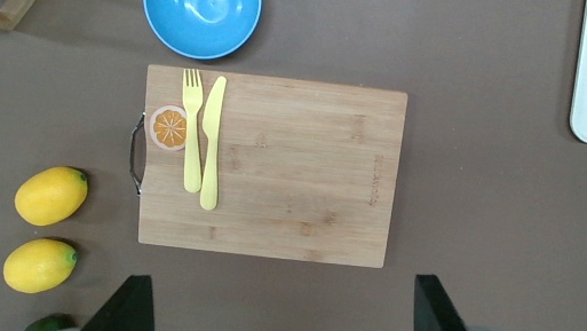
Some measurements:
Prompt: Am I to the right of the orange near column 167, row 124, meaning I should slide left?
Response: yes

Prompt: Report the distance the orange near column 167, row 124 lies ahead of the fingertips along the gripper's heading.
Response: 39.9 centimetres

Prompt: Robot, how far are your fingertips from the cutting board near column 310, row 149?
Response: 40.6 centimetres

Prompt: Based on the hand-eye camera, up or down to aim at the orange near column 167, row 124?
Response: up

